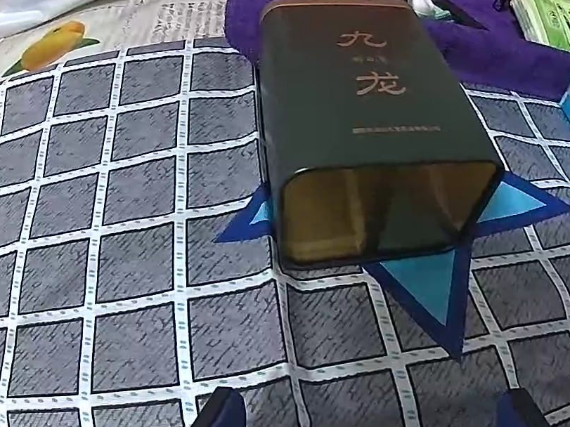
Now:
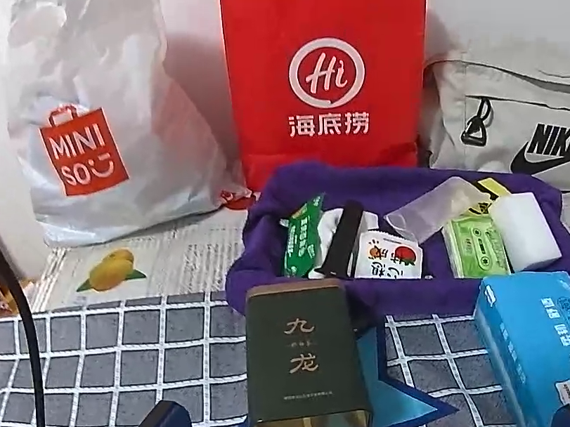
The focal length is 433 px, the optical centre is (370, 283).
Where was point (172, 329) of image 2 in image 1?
[132, 87]
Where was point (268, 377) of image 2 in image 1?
[318, 102]
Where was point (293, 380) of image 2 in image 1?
[364, 105]
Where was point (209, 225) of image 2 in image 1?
out of view
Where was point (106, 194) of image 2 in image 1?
out of view
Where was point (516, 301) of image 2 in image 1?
out of view
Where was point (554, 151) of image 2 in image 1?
out of view
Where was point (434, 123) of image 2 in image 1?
out of view
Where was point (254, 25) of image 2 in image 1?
out of view
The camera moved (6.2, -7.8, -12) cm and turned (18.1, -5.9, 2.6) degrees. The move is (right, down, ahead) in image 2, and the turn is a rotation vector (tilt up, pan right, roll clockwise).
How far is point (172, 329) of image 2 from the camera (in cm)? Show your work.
Same point in image 1: (132, 87)
Lens distortion: too large to triangulate
Estimated depth ≈ 35.7 cm
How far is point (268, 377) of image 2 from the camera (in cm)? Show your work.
Same point in image 1: (318, 102)
Lens distortion: too large to triangulate
Estimated depth ≈ 27.3 cm
